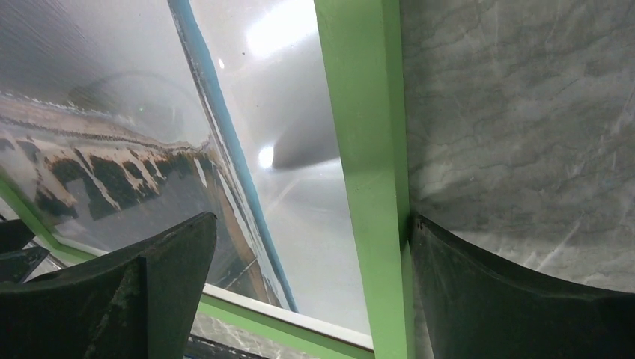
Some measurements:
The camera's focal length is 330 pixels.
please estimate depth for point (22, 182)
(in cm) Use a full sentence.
The z-distance from the camera to point (22, 182) is 32.8 centimetres.

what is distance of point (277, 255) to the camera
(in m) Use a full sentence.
The z-distance from the camera to point (277, 255) is 0.208 metres.

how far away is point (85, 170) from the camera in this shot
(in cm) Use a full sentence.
The estimated depth of point (85, 170) from the camera is 25.9 centimetres.

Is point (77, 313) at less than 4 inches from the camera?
Yes

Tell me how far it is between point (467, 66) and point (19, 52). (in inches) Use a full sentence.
From point (467, 66) to point (19, 52) it is 10.4 inches.

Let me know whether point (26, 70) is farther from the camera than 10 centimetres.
Yes

